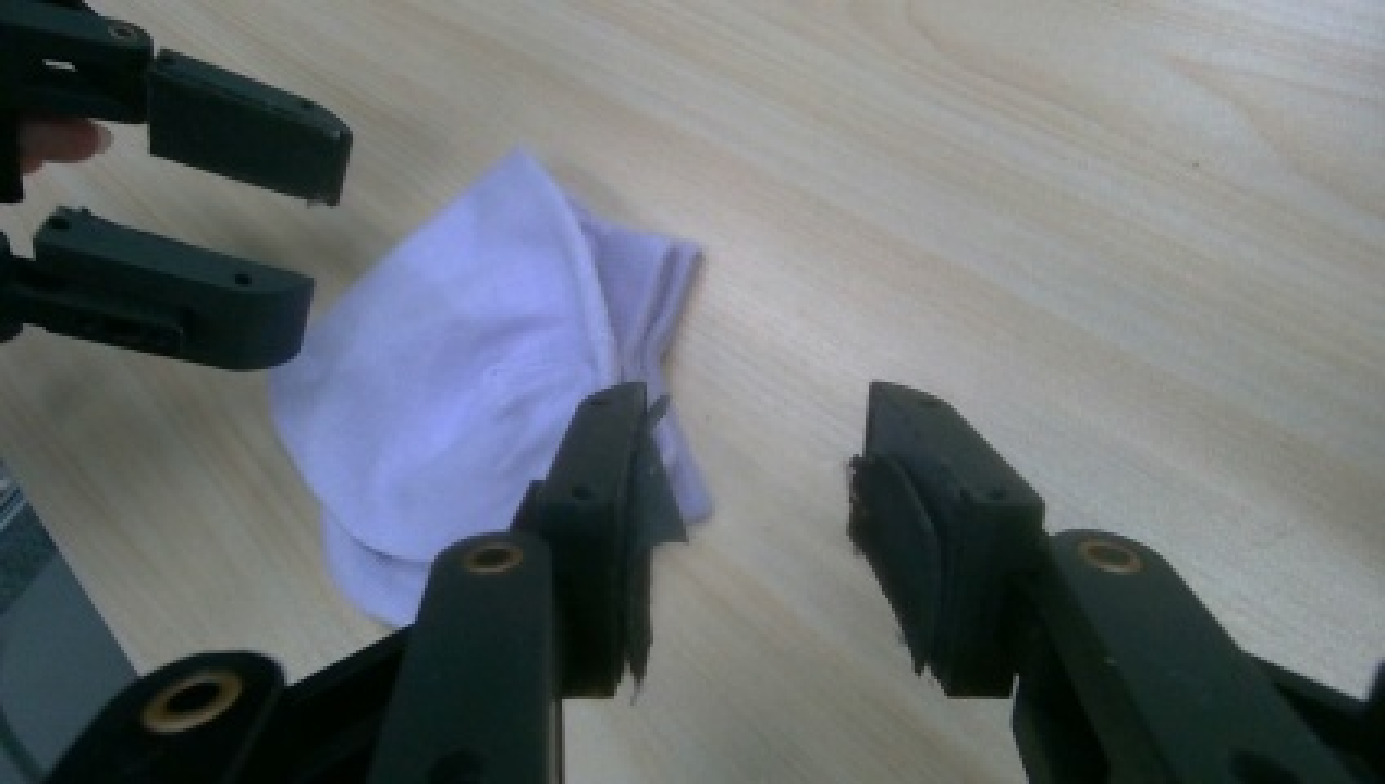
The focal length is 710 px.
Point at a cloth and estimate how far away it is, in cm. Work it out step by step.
Pixel: (475, 393)
Edges: (322, 505), (629, 230)
Apparent size = sqrt((629 - 322)**2 + (505 - 230)**2) = 412 px
Actual size ~ 9.7 cm
Distance from the camera = focal length * actual size / apparent size = 710 * 9.7 / 412 = 16.7 cm
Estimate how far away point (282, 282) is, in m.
0.13
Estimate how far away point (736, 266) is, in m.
0.17
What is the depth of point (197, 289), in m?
0.12
